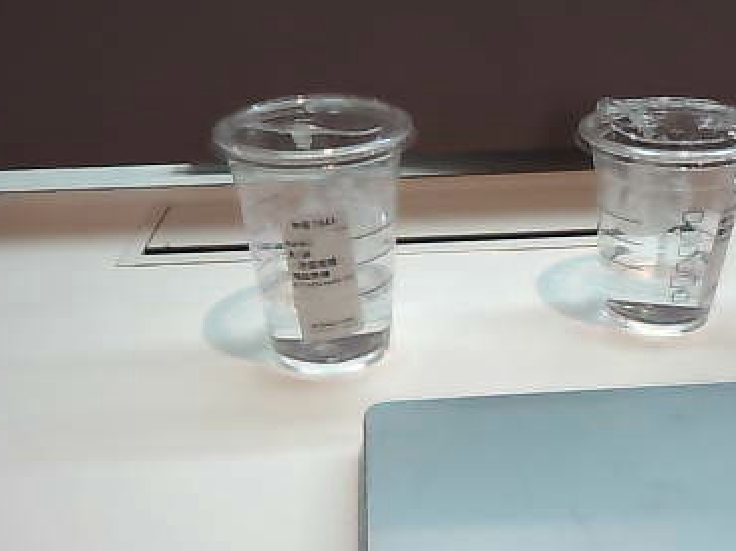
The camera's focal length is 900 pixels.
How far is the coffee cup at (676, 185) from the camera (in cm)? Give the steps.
Actual span ≈ 12.7 cm
Edges: (676, 98), (676, 335)
Span in the image = 335 − 98 = 237 px
Depth = focal length × actual span ÷ span in the image = 900 × 12.7 ÷ 237 = 48.2 cm
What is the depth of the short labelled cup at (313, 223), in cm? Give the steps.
Actual span ≈ 14.0 cm
Edges: (313, 96), (313, 372)
Span in the image = 372 − 96 = 276 px
Depth = focal length × actual span ÷ span in the image = 900 × 14.0 ÷ 276 = 45.7 cm
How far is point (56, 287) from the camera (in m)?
0.566
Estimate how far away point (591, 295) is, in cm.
53.0
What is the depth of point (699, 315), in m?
0.491
